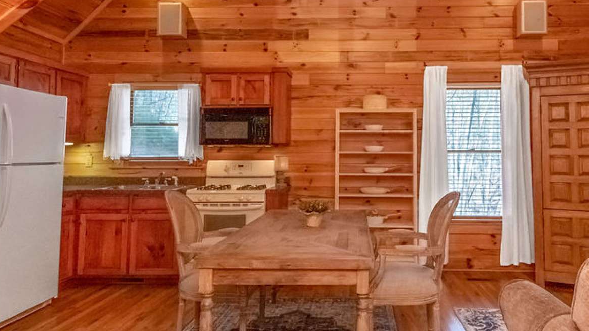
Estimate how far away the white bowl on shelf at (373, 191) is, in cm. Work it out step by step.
Endpoints: (360, 190), (390, 190)
Real size ≈ 32.6 cm
Apparent size = 390 - 360 = 30 px
Focal length ≈ 450 px
Distance from the camera = focal length · real size / apparent size = 450 · 32.6 / 30 = 489.0 cm
